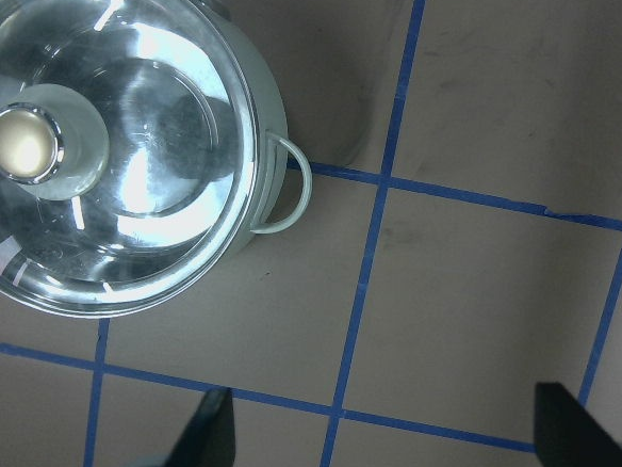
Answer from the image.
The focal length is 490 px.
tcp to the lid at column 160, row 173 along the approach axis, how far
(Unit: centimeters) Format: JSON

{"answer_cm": 21.8}

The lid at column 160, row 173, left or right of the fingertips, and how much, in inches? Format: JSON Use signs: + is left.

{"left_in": 5.9}

